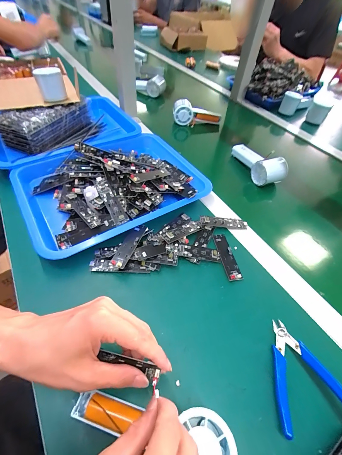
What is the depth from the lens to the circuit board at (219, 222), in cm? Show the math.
Edge pixels: (198, 221), (247, 224)
Real size across the view ≈ 9.2 cm
Size in pixels = √((247 - 198)² + (224 - 221)²) = 49 px
Focal length ≈ 220 px
Depth = focal length × real size / size in pixels = 220 × 9.2 / 49 = 41.3 cm
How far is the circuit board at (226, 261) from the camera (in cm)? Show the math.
Edge pixels: (217, 234), (236, 280)
Real size across the view ≈ 8.4 cm
Size in pixels = √((236 - 217)² + (280 - 234)²) = 50 px
Depth = focal length × real size / size in pixels = 220 × 8.4 / 50 = 37.0 cm
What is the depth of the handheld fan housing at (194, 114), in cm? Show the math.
Edge pixels: (173, 115), (221, 116)
Real size across the view ≈ 15.0 cm
Size in pixels = √((221 - 173)² + (116 - 115)²) = 48 px
Depth = focal length × real size / size in pixels = 220 × 15.0 / 48 = 68.8 cm
